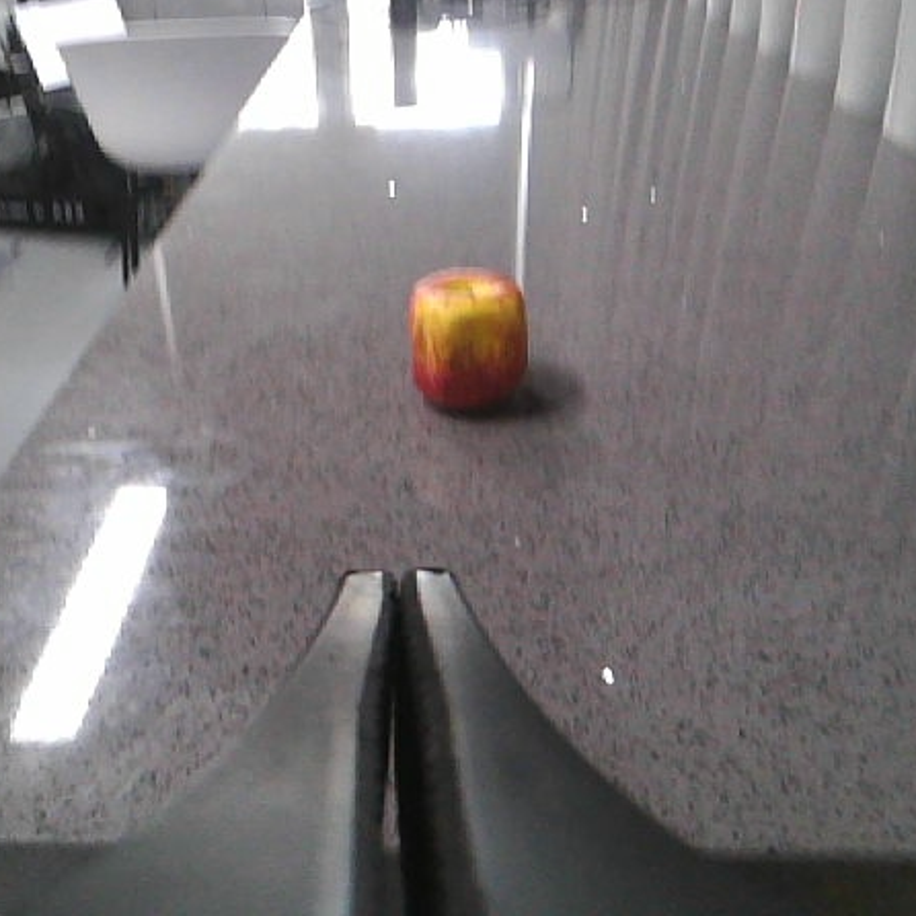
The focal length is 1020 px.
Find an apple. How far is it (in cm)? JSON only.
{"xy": [467, 311], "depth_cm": 52.5}
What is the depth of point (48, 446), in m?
0.525
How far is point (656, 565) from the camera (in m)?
0.435
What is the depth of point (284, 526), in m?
0.461
